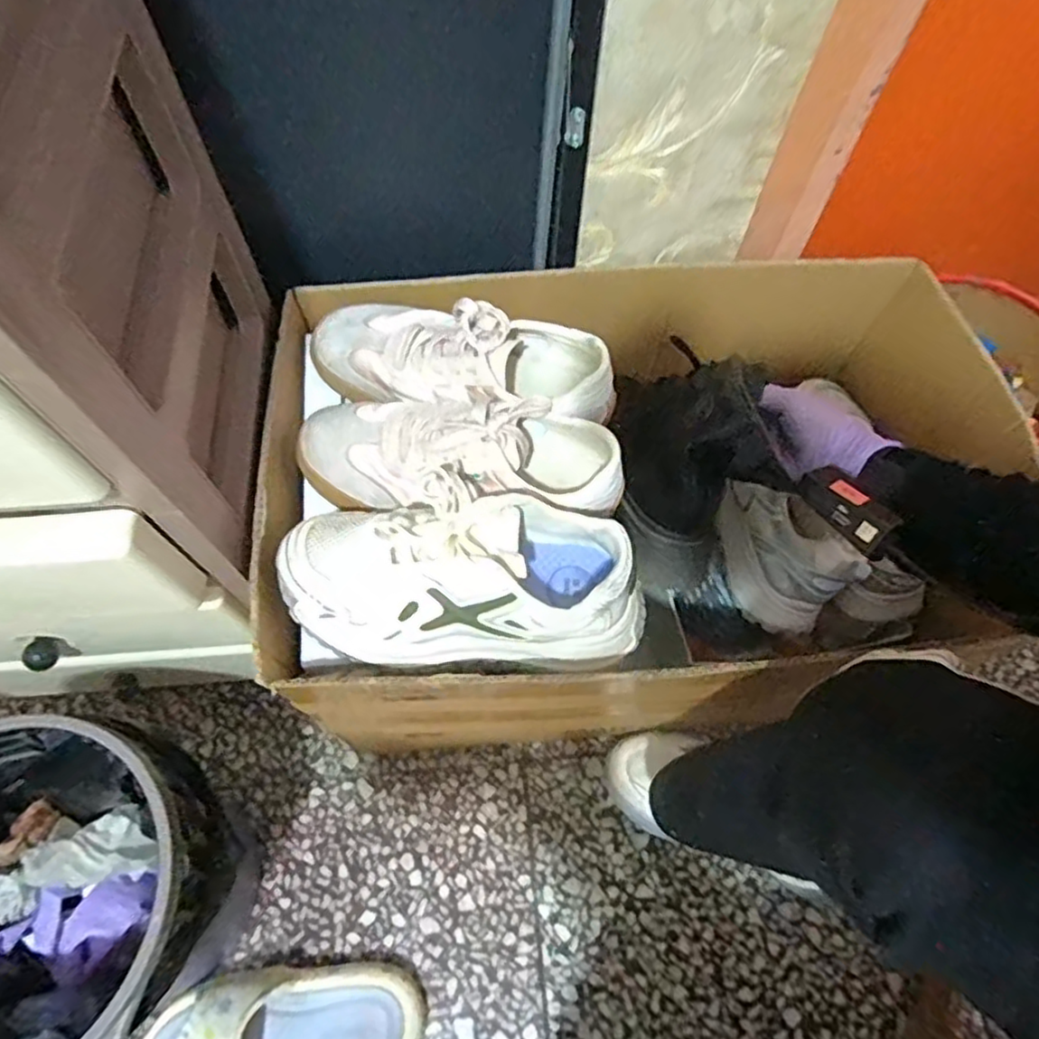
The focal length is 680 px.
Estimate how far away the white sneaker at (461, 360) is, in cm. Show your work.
Opposite edges: (311, 341), (613, 369)
Actual span parallel to the image plane ≈ 24.3 cm
Span in pixels = √((613 - 311)² + (369 - 341)²) = 303 px
Distance = focal length · actual span / span in pixels = 680 · 24.3 / 303 = 54.5 cm
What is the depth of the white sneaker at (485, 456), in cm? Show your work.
Opposite edges: (297, 452), (619, 460)
Actual span parallel to the image plane ≈ 24.1 cm
Span in pixels = √((619 - 297)² + (460 - 452)²) = 322 px
Distance = focal length · actual span / span in pixels = 680 · 24.1 / 322 = 50.9 cm
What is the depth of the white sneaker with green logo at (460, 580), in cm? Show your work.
Opposite edges: (277, 580), (637, 580)
Actual span parallel to the image plane ≈ 24.1 cm
Span in pixels = 637 - 277 = 360 px
Distance = focal length · actual span / span in pixels = 680 · 24.1 / 360 = 45.5 cm
